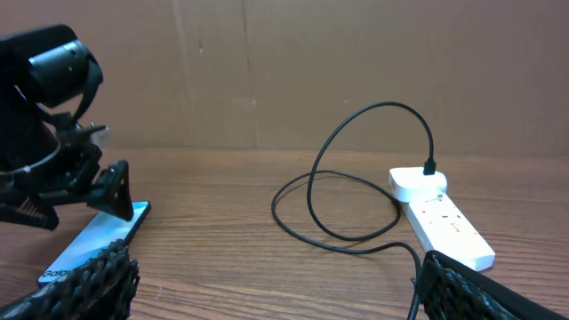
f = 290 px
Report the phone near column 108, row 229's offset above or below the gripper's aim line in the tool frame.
0.18 meters down

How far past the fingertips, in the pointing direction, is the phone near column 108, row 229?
0.25 meters

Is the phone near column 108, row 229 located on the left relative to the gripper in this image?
yes

